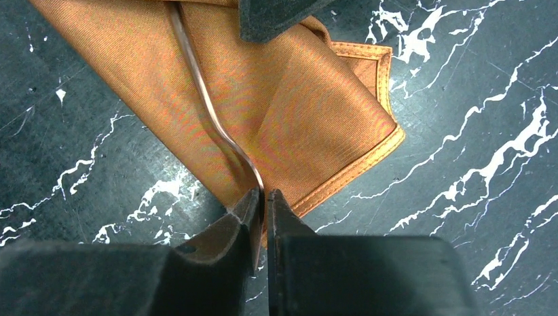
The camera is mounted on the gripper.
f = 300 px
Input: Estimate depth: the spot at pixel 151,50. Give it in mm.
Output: Approx. 142mm.
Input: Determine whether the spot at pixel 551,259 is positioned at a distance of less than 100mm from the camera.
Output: No.
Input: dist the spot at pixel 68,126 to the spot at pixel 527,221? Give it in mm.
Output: Approx. 298mm.
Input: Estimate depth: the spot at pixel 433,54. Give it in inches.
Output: Approx. 7.1in.
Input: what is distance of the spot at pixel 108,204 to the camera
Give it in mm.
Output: Approx. 163mm.
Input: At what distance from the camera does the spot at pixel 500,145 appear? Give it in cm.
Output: Approx. 19.4cm.
